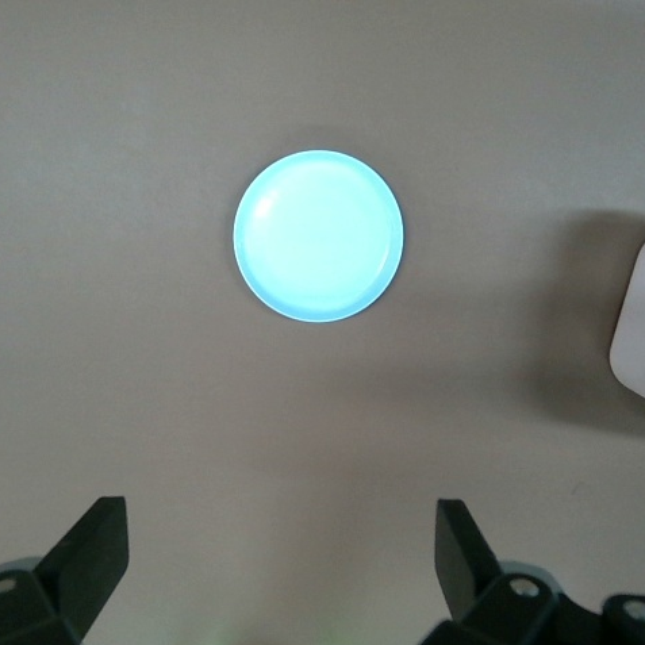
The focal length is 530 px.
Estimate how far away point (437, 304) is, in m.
0.609
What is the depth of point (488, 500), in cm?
65.6
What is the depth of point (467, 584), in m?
0.119
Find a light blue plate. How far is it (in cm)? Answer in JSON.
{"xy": [317, 222], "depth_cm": 58.4}
